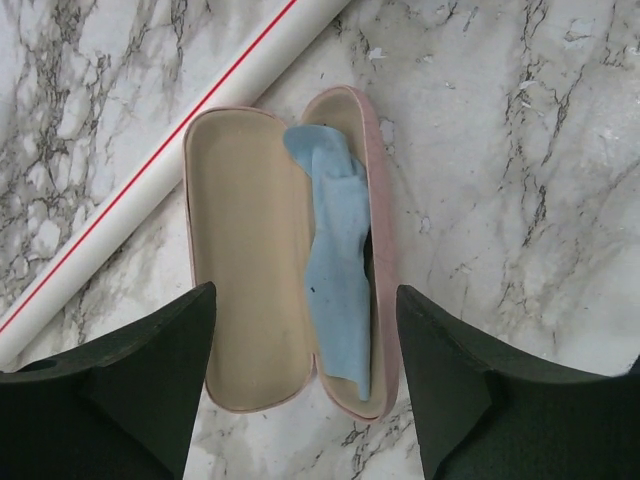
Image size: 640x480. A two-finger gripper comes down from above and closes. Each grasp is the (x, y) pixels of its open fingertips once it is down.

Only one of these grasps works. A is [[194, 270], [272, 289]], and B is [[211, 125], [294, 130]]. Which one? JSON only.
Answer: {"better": "A", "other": "off_balance"}

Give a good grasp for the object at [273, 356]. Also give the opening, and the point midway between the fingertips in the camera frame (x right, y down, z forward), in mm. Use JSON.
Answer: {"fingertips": [[295, 225], [427, 210]], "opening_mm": 69, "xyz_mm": [18, -13, 201]}

